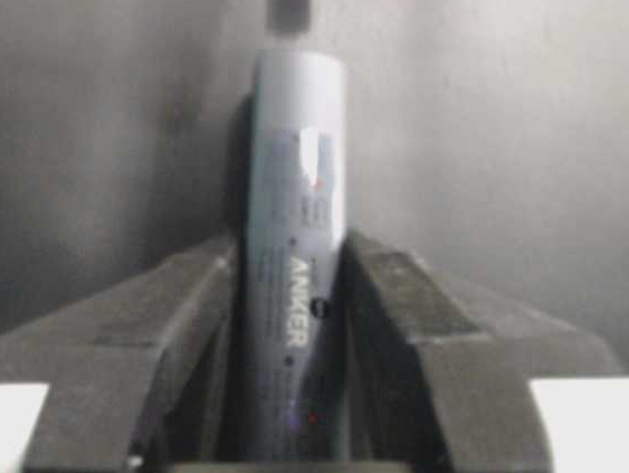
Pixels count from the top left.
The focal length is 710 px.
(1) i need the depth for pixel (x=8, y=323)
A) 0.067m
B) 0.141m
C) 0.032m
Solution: B
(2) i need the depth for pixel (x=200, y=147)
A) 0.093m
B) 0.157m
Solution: B
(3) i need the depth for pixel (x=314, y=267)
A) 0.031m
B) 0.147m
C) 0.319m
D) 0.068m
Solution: B
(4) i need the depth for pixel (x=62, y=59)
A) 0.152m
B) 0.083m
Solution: A
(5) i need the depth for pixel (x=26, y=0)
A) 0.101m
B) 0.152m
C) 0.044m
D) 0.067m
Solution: B
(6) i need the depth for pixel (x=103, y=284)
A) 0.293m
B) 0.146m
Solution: B
